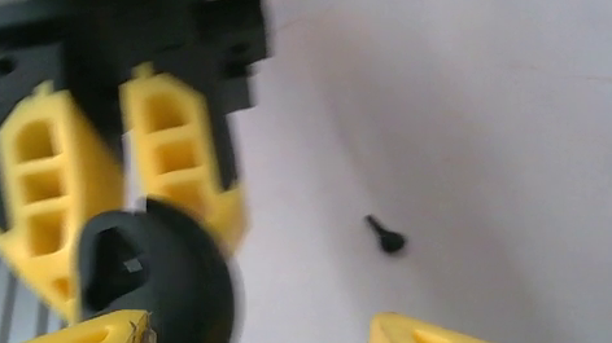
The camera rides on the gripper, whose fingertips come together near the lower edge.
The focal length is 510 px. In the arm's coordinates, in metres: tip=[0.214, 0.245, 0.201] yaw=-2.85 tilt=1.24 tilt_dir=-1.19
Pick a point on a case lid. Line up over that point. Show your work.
Case lid: pixel (165, 303)
Where the gripper would land: below the image
Offset right in the image ≈ -0.019 m
Offset up in the image ≈ 0.008 m
Image right, in the arm's axes = (cos(yaw), sin(yaw)) = (cos(-2.85), sin(-2.85)) = (-0.958, -0.287)
Image up, in the arm's axes = (-sin(yaw), cos(yaw)) = (0.287, -0.958)
Move = offset right · image right + offset up · image up = -0.019 · (-0.958, -0.287) + 0.008 · (0.287, -0.958) = (0.020, -0.002) m
Target = tip + move = (0.214, 0.245) + (0.020, -0.002) = (0.234, 0.243) m
Length of the move = √(0.020² + (-0.002)²) = 0.02010 m
Lined up before the move (within 0.02 m)? 0.02010 ≥ 0.02, so no
